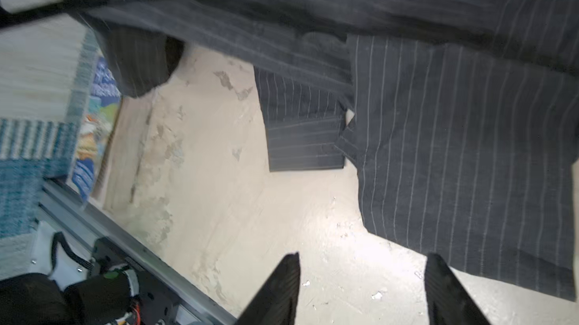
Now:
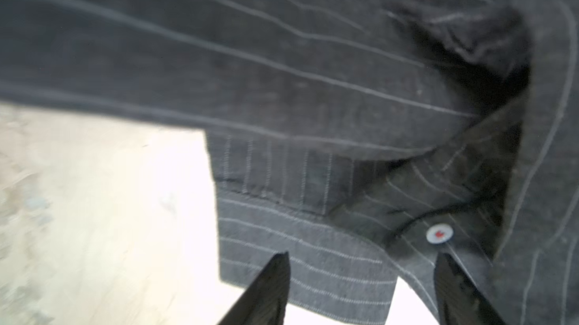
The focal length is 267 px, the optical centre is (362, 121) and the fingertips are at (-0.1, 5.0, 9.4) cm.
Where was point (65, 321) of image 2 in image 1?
[178, 215]
